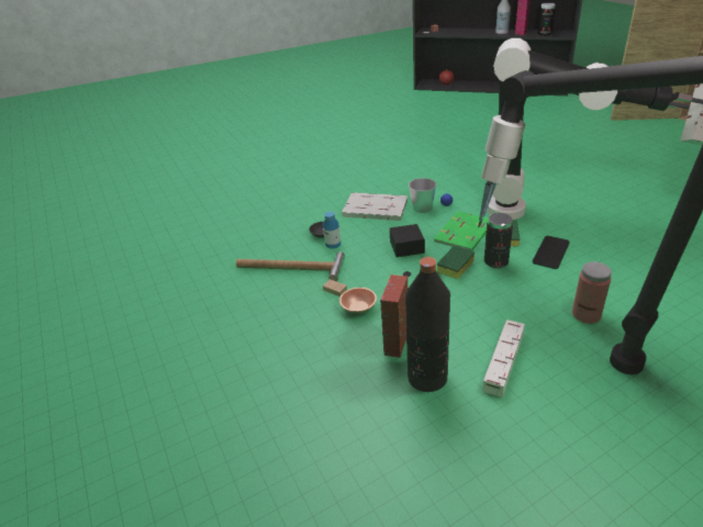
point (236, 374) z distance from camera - 1.20 metres.
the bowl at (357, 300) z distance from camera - 1.37 metres.
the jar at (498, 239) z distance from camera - 1.38 metres.
